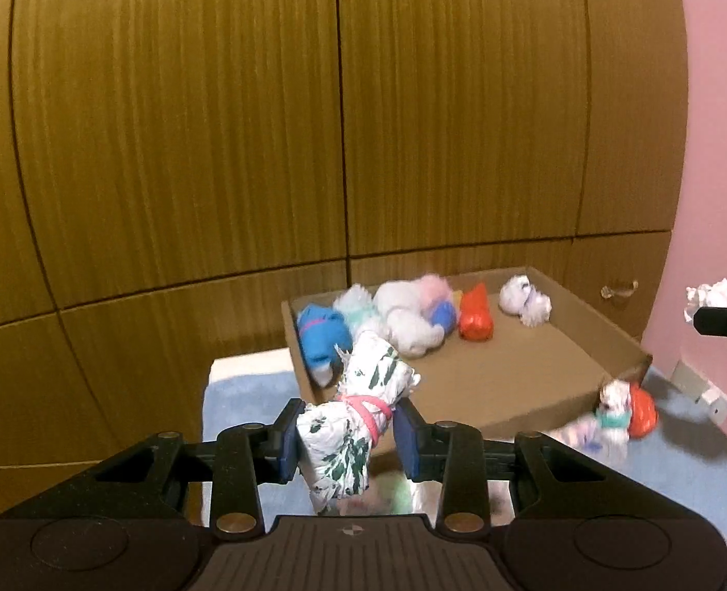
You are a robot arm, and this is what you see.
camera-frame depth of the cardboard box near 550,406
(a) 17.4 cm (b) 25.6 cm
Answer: (b)
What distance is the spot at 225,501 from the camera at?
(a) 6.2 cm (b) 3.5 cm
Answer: (a)
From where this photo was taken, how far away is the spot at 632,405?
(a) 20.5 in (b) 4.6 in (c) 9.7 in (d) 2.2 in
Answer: (c)
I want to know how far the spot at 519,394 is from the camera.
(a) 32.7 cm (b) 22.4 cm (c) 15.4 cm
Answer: (a)
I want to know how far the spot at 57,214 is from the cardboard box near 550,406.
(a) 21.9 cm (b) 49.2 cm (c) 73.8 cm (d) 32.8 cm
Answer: (b)
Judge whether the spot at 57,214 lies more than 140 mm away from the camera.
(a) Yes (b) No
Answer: (a)
